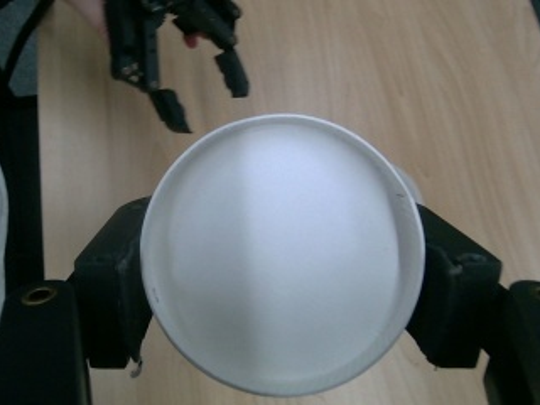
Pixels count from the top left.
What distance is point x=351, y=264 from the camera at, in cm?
Looks like 7.9cm.
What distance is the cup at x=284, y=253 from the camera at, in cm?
Looks like 7.8cm.
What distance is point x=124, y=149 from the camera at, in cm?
Looks like 38.6cm.
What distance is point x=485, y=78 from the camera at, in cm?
Looks like 44.6cm.
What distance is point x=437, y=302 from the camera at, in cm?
Looks like 7.5cm.
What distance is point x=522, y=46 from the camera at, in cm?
Looks like 46.0cm.
